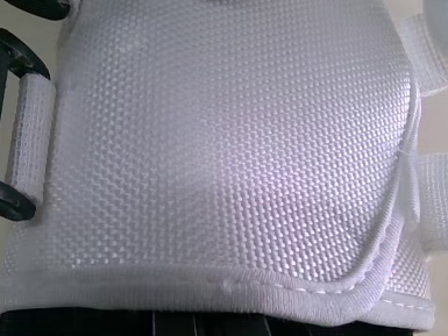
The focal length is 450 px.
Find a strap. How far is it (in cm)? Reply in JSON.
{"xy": [434, 73], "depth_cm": 11.5}
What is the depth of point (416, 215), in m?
0.10
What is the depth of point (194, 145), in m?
0.08
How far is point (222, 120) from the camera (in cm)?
8.3
